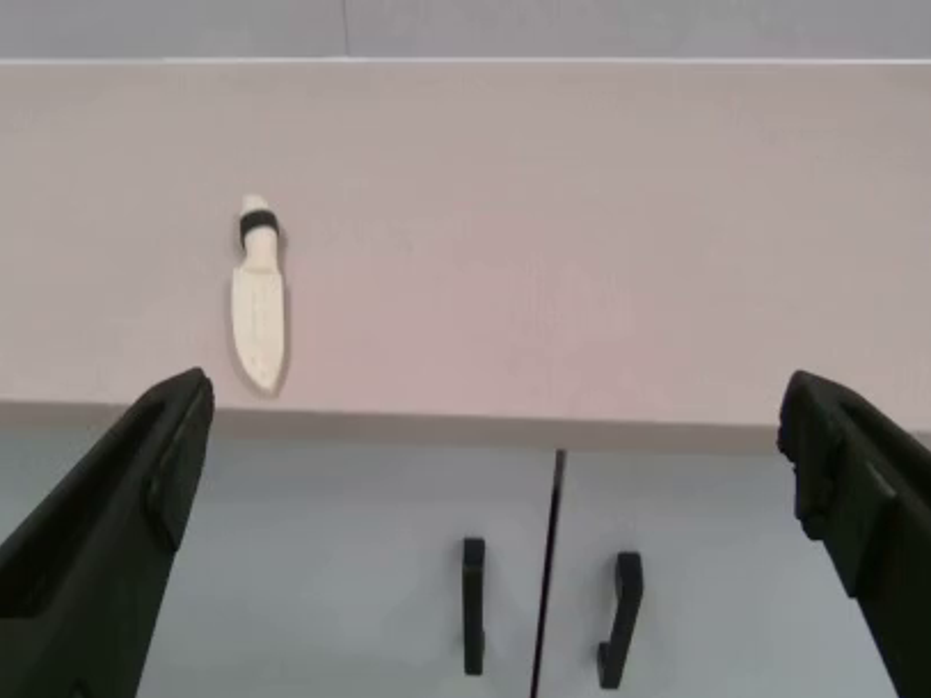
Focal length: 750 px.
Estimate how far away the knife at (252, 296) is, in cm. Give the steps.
Actual size ≈ 2.8 cm
Edges: (229, 297), (284, 295)
Size in pixels = √((284 − 229)² + (297 − 295)²) = 55 px
Distance from the camera = focal length × actual size / size in pixels = 750 × 2.8 / 55 = 38.2 cm
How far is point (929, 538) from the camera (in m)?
0.086
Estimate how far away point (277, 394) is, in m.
0.327
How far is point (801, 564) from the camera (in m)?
0.371
